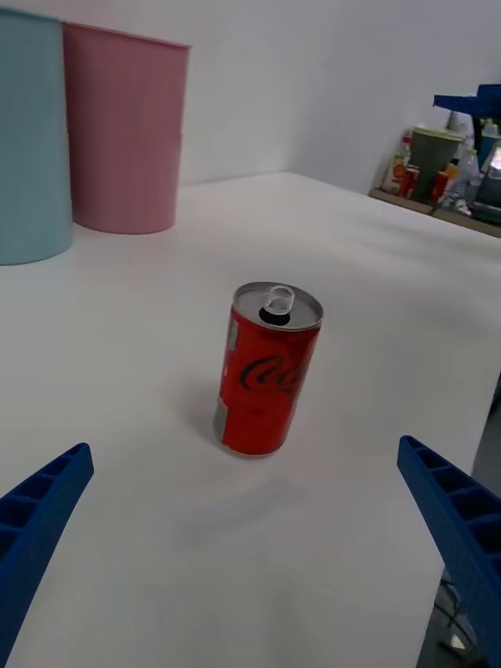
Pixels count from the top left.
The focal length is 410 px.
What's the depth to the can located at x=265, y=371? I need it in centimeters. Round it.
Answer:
About 23cm
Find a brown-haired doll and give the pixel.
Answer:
No brown-haired doll in this image
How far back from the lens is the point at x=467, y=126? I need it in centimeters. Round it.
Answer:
About 208cm
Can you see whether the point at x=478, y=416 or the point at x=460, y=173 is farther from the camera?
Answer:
The point at x=460, y=173
